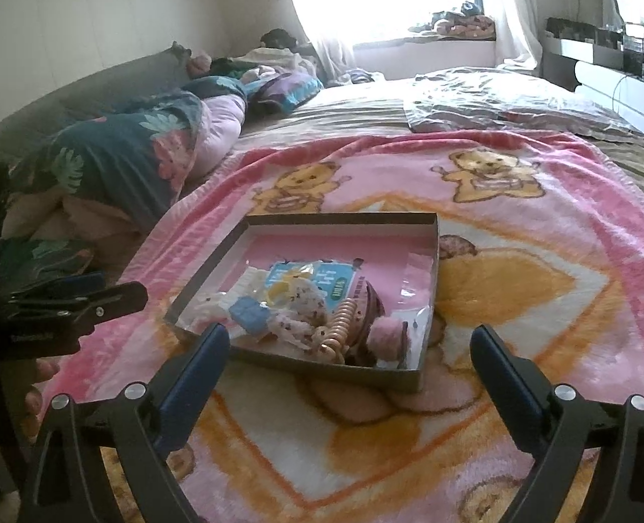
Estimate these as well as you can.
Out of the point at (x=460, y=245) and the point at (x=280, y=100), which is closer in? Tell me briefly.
Pretty sure it's the point at (x=460, y=245).
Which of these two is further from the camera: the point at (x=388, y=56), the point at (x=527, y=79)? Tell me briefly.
The point at (x=388, y=56) is the farther one.
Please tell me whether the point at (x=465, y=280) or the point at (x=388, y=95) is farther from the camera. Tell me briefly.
The point at (x=388, y=95) is further.
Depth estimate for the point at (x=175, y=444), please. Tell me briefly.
The point at (x=175, y=444) sits about 7.1 centimeters away.
